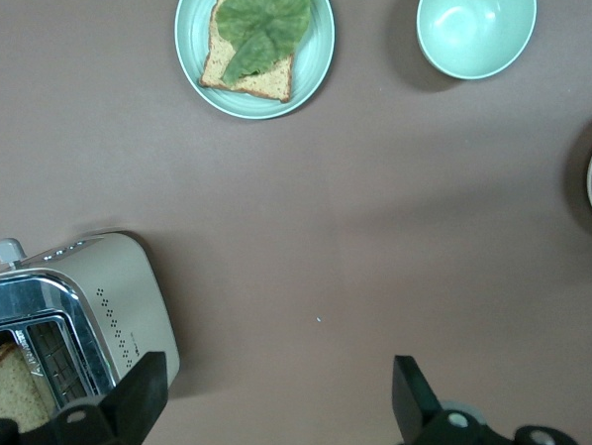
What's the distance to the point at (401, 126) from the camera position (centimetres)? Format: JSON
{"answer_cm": 51.3}
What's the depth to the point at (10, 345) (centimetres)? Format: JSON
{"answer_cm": 41.7}
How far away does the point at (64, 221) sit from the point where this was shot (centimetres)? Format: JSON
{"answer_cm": 56.3}
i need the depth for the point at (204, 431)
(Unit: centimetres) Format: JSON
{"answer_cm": 63.0}
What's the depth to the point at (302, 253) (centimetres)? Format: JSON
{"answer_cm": 55.7}
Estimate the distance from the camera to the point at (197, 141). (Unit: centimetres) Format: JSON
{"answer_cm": 53.0}
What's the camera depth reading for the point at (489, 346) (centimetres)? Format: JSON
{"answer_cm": 57.3}
